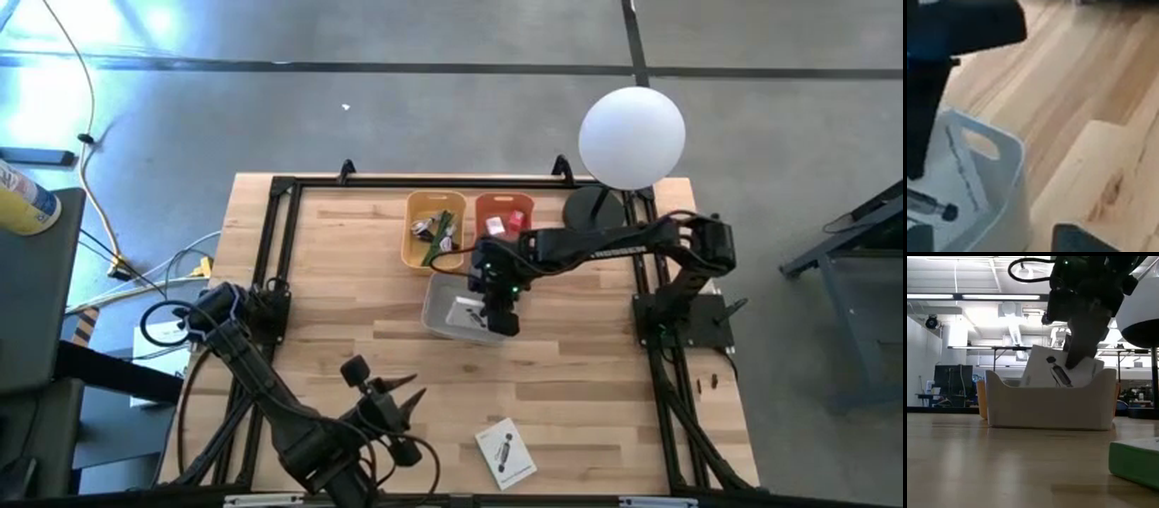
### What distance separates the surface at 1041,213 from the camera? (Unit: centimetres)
43.7 cm.

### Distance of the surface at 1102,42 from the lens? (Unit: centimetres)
60.8 cm.

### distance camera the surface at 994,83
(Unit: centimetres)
58.3 cm.

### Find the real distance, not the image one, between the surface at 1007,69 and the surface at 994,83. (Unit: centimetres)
2.6 cm.

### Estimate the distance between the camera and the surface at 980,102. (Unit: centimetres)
55.9 cm.

